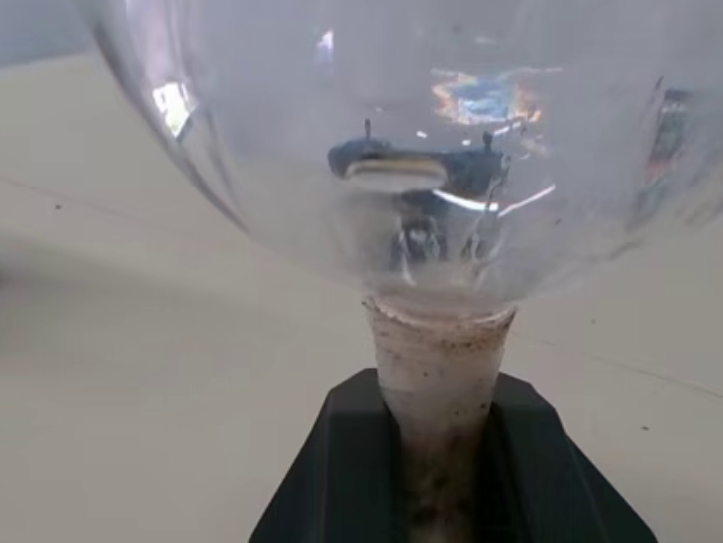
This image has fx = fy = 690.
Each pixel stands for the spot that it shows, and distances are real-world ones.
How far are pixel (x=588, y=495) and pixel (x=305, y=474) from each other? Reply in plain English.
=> The distance is about 1.1in.
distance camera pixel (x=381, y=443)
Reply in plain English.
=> Estimated at 2.8in.
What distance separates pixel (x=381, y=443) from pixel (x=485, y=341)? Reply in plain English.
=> approx 0.6in
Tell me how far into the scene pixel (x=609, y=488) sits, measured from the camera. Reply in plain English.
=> Looks like 2.7in.
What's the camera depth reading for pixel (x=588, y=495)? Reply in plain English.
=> That's 2.6in.
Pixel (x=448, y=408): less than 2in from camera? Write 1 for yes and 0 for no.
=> 0
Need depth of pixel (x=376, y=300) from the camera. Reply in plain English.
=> It's roughly 2.7in from the lens.
